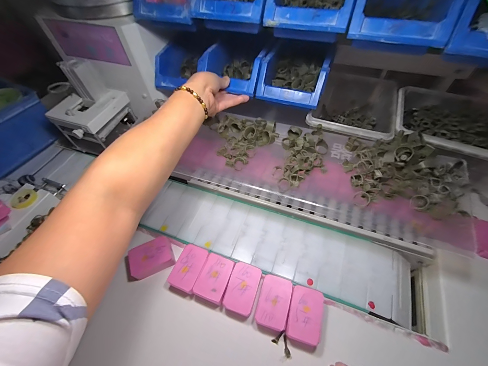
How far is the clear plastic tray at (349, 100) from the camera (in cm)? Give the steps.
Edge pixels: (306, 116), (394, 131)
Actual size ≈ 19.9 cm
Size in the image = √((394 − 306)² + (131 − 116)²) = 89 px
Focal length ≈ 230 px
Distance = focal length × actual size / size in the image = 230 × 19.9 / 89 = 51.4 cm
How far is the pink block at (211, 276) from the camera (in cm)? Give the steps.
Edge pixels: (223, 257), (205, 299)
Actual size ≈ 7.8 cm
Size in the image = √((223 − 205)² + (299 − 257)²) = 46 px
Distance = focal length × actual size / size in the image = 230 × 7.8 / 46 = 39.0 cm
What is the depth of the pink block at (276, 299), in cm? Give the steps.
Edge pixels: (279, 276), (268, 328)
Actual size ≈ 8.2 cm
Size in the image = √((279 − 268)² + (328 − 276)²) = 53 px
Distance = focal length × actual size / size in the image = 230 × 8.2 / 53 = 35.6 cm
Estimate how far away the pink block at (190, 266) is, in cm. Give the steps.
Edge pixels: (197, 246), (179, 290)
Actual size ≈ 8.2 cm
Size in the image = √((197 − 179)² + (290 − 246)²) = 48 px
Distance = focal length × actual size / size in the image = 230 × 8.2 / 48 = 39.3 cm
